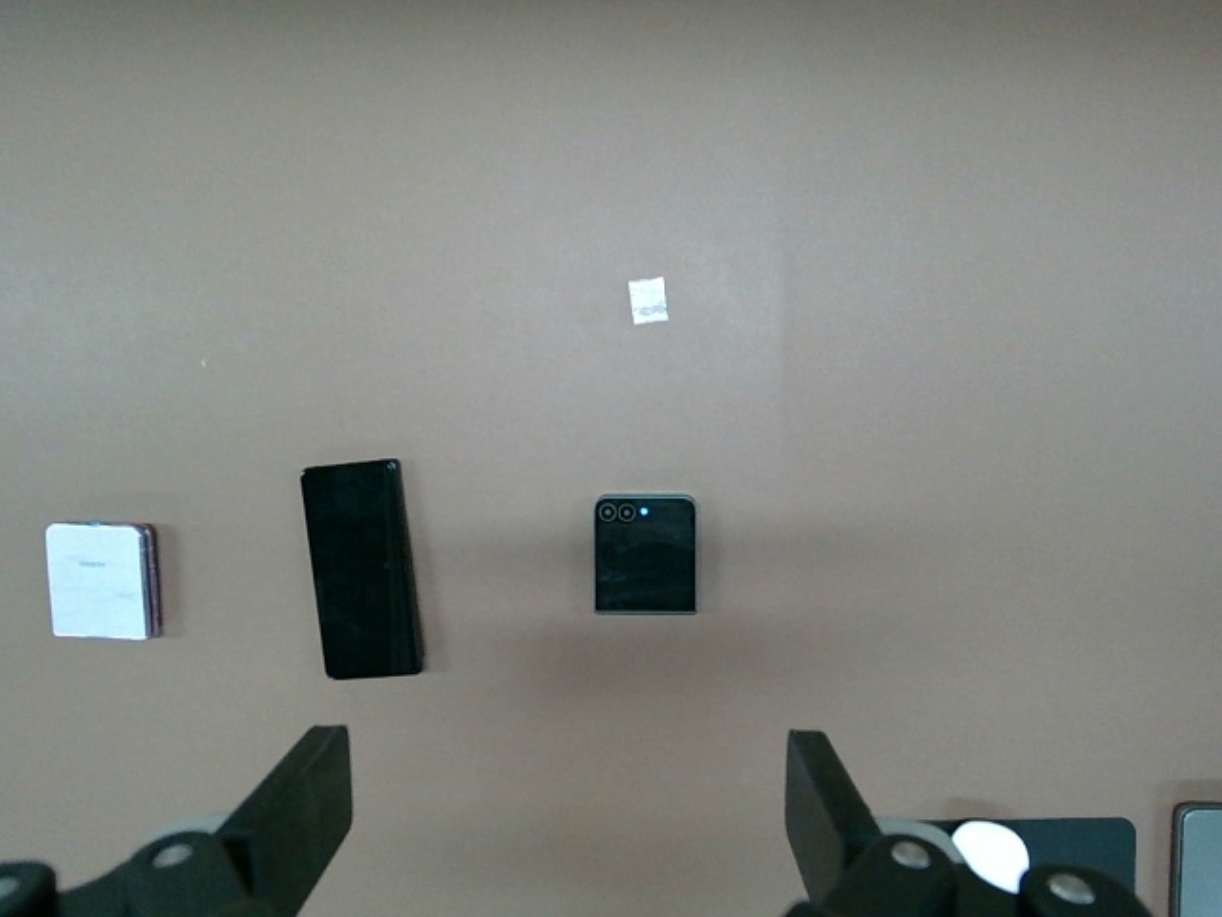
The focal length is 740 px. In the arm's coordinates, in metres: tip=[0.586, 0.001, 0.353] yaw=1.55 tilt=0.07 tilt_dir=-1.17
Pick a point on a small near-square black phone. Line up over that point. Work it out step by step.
Small near-square black phone: pixel (642, 530)
Going straight down, the gripper lands at: (637, 495)
Gap right in the image ≈ 0.003 m
Gap up in the image ≈ -0.025 m
Image right, in the arm's axes = (cos(yaw), sin(yaw)) = (cos(1.55), sin(1.55)) = (0.021, 1.000)
Image up, in the arm's axes = (-sin(yaw), cos(yaw)) = (-1.000, 0.021)
Move = gap right × image right + gap up × image up = 0.003 × (0.021, 1.000) + (-0.025) × (-1.000, 0.021) = (0.025, 0.002) m
Target = tip + move = (0.586, 0.001) + (0.025, 0.002) = (0.611, 0.003) m
Length of the move = √(0.025² + 0.002²) = 0.025 m
Lined up to begin with (within 0.02 m)? 0.025 ≥ 0.02, so no
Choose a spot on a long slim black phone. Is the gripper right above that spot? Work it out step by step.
Long slim black phone: pixel (354, 501)
Going straight down, the gripper lands at: (637, 495)
Gap right in the image ≈ -0.203 m
Gap up in the image ≈ -0.002 m
Image right, in the arm's axes = (cos(yaw), sin(yaw)) = (cos(1.55), sin(1.55)) = (0.021, 1.000)
Image up, in the arm's axes = (-sin(yaw), cos(yaw)) = (-1.000, 0.021)
Move = gap right × image right + gap up × image up = -0.203 × (0.021, 1.000) + (-0.002) × (-1.000, 0.021) = (-0.002, -0.203) m
Target = tip + move = (0.586, 0.001) + (-0.002, -0.203) = (0.584, -0.202) m
Length of the move = √((-0.002)² + (-0.203)²) = 0.203 m
Lined up (within 0.02 m)? 0.203 ≥ 0.02, so no
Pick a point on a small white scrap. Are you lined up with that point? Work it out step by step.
Small white scrap: pixel (646, 295)
Going straight down, the gripper lands at: (637, 495)
Gap right in the image ≈ 0.008 m
Gap up in the image ≈ 0.137 m
Image right, in the arm's axes = (cos(yaw), sin(yaw)) = (cos(1.55), sin(1.55)) = (0.021, 1.000)
Image up, in the arm's axes = (-sin(yaw), cos(yaw)) = (-1.000, 0.021)
Move = gap right × image right + gap up × image up = 0.008 × (0.021, 1.000) + 0.137 × (-1.000, 0.021) = (-0.137, 0.011) m
Target = tip + move = (0.586, 0.001) + (-0.137, 0.011) = (0.449, 0.012) m
Length of the move = √((-0.137)² + 0.011²) = 0.137 m
Lined up (within 0.02 m)? 0.137 ≥ 0.02, so no
